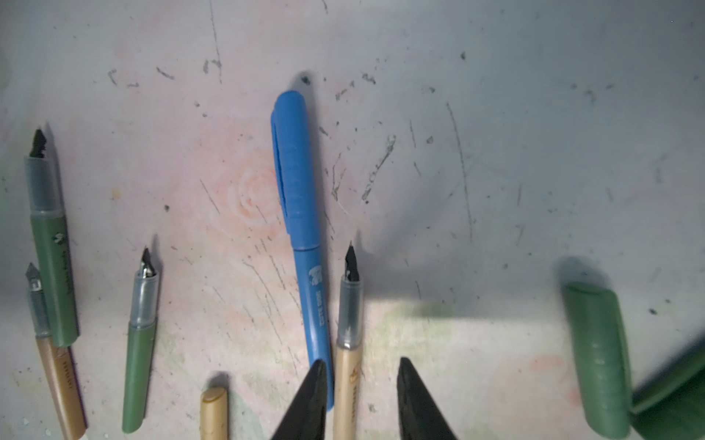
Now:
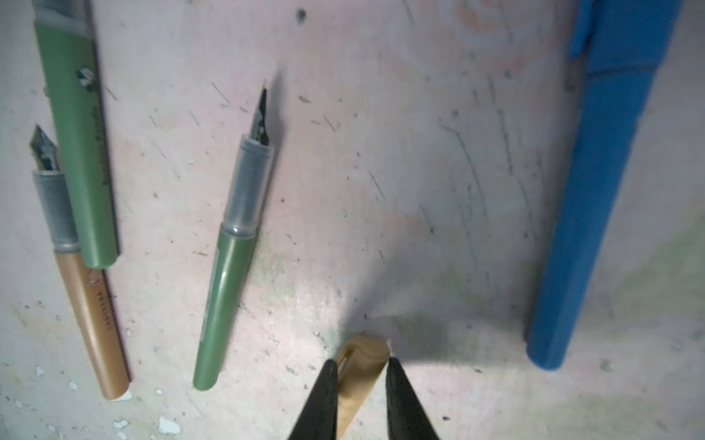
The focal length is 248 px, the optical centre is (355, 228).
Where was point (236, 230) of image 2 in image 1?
[138, 324]
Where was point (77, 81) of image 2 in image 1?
[52, 241]
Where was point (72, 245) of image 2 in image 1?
[47, 332]
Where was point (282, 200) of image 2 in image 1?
[169, 302]
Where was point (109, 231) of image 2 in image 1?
[70, 322]
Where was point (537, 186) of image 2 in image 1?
[299, 295]
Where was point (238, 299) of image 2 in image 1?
[150, 365]
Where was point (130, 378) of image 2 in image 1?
[86, 425]
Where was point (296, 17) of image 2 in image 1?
[164, 208]
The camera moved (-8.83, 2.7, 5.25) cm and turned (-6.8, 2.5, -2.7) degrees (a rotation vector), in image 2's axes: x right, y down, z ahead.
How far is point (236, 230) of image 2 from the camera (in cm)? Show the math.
Same point in image 1: (138, 324)
Lens distortion: small
Without the rotation = (138, 324) rotated by (6.8, -2.5, 2.7) degrees = (123, 284)
Parallax in x = 123 - 236 = -113 px
Pixels from centre = 123 - 355 = -232 px
Depth = (focal length × move right - pixels from centre × move ahead) / parallax = (248 × (-8.83) - (-232) × 5.25) / (-113) = (-2189.84 - (-1218)) / (-113) = -971.84 / (-113) = 8.6 cm
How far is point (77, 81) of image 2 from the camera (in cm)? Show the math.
Same point in image 1: (52, 241)
Lens distortion: small, but non-square pixels can throw off triangulation
Depth by eye ≈ 8.0 cm
